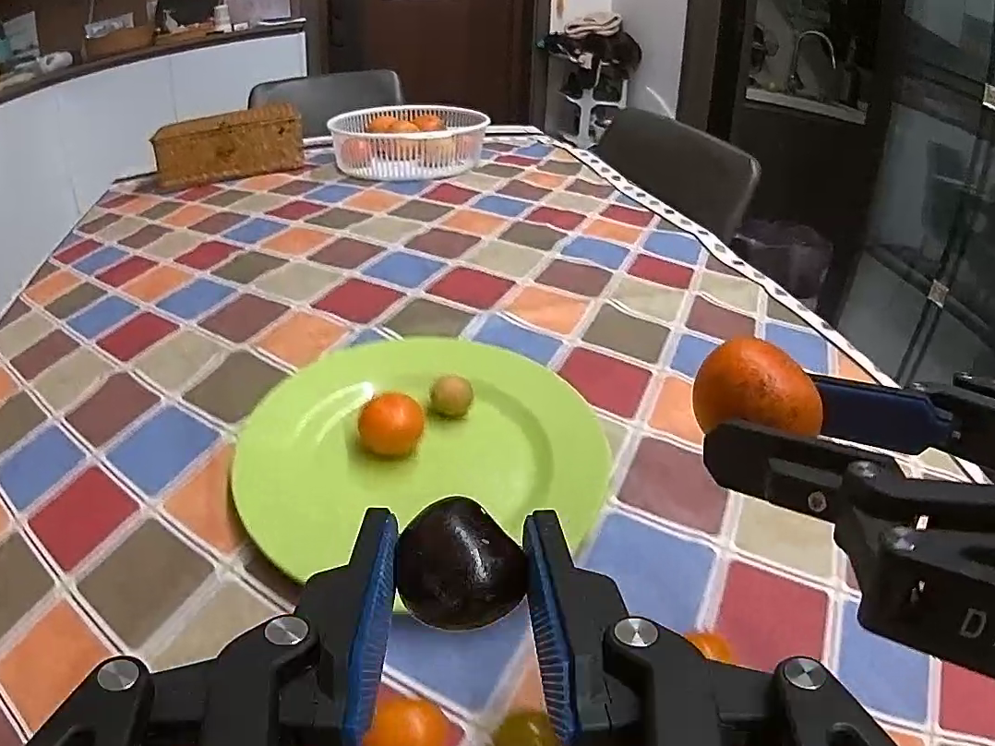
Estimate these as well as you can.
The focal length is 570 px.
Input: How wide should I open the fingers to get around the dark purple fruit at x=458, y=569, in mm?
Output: 27 millimetres
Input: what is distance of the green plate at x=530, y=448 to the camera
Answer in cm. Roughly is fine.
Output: 34 centimetres
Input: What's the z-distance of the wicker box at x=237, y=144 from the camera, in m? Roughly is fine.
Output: 0.81 metres
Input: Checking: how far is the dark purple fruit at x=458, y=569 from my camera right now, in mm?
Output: 105 millimetres
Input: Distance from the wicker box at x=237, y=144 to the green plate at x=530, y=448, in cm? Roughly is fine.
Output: 74 centimetres
